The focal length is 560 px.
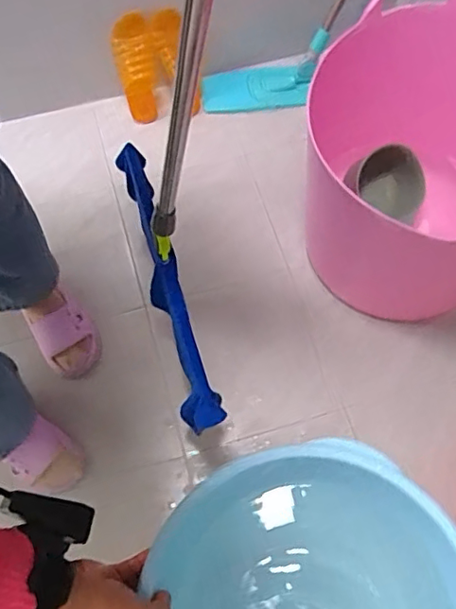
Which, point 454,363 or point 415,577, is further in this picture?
point 454,363

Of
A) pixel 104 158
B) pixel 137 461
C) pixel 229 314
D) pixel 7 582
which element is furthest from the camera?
pixel 104 158

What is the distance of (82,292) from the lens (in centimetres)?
112.6

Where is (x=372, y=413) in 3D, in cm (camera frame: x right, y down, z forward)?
(26.3, 19.9, 102.6)

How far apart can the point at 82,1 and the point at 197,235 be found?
1.912 ft

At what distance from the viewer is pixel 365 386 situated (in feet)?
3.444

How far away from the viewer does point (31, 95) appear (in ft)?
4.010

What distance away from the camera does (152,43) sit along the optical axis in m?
1.184

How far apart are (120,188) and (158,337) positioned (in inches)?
13.96

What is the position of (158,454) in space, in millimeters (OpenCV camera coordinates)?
(-123, 265, 983)

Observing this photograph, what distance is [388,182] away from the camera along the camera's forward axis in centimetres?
109.4

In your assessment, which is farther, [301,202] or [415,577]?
[301,202]

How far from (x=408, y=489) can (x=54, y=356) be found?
0.707m

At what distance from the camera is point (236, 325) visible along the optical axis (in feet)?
3.577

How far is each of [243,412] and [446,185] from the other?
1.979ft

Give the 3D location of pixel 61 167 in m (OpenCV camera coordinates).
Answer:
(-0.366, -0.301, 1.220)

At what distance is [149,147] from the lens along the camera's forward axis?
4.256 ft

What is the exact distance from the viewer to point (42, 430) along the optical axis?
0.964 meters

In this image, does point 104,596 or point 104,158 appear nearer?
point 104,596

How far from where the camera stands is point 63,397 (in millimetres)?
1014

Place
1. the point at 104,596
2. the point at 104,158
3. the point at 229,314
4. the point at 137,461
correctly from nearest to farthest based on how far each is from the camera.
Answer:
1. the point at 104,596
2. the point at 137,461
3. the point at 229,314
4. the point at 104,158

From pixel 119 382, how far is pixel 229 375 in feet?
0.685

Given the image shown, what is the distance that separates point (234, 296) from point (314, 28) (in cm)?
60.6
